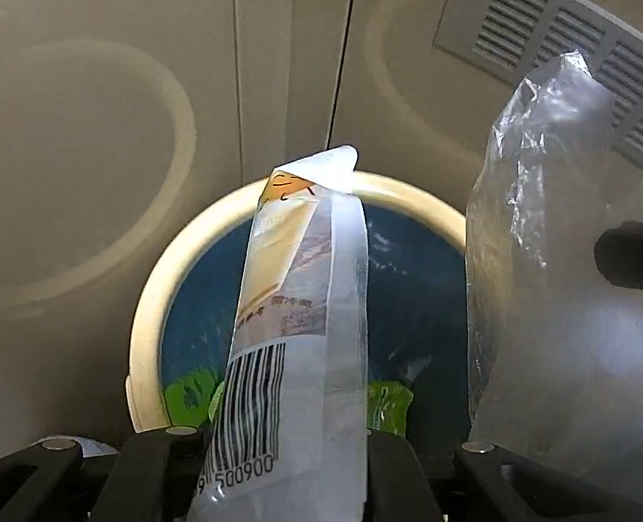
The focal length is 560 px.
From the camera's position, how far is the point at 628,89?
284 mm

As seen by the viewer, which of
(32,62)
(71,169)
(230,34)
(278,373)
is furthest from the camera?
(230,34)

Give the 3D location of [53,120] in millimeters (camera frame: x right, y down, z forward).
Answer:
(-117, -63, 224)

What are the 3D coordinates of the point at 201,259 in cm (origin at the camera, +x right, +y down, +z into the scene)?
(-8.7, -0.1, 40.3)

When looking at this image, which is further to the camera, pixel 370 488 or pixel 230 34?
pixel 230 34

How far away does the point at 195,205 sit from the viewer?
1.361ft

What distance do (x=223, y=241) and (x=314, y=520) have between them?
13.50 inches

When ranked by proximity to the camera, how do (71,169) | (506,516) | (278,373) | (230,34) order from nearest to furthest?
(506,516)
(278,373)
(71,169)
(230,34)

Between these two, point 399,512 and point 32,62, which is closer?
point 399,512

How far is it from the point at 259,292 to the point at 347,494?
47 mm

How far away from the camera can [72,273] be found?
304 mm

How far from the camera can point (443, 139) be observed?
419mm

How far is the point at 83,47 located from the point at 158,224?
6.87 inches

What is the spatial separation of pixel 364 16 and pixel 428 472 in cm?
34.0

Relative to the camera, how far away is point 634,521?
2.53 inches

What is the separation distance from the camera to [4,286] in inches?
9.75

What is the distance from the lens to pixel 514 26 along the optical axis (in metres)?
0.301

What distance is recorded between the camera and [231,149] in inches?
16.33

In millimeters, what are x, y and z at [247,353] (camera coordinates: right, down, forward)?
(-14, 17, 103)

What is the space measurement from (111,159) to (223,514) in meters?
0.243

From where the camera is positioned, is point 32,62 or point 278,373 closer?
point 278,373

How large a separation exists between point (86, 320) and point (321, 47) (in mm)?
259

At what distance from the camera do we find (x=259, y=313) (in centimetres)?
10.9
